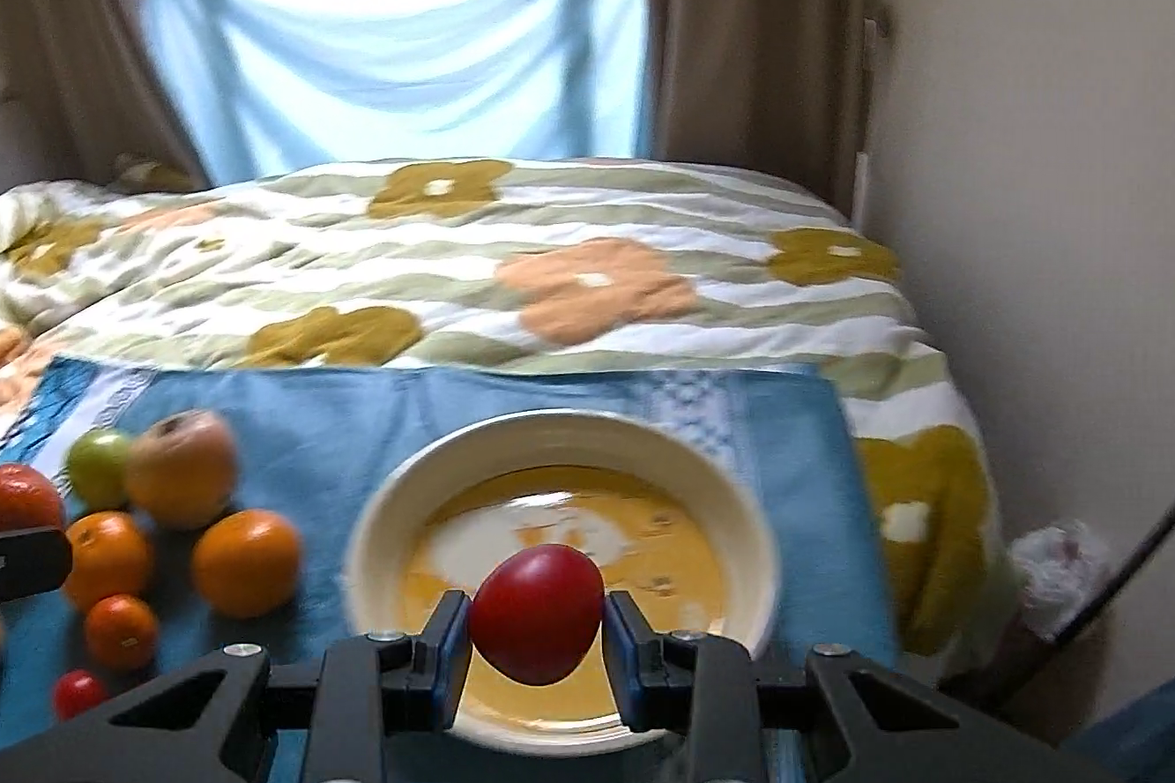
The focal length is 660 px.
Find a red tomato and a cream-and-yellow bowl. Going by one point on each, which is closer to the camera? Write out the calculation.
Red tomato: pixel (534, 619), depth ~ 13.2 cm
Cream-and-yellow bowl: pixel (672, 532), depth ~ 34.6 cm
Comparison: 13.2 < 34.6
Answer: red tomato
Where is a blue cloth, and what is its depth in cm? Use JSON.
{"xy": [495, 34], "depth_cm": 138.1}
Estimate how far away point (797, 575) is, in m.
0.32
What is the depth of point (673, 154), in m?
1.41
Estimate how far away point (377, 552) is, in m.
0.32
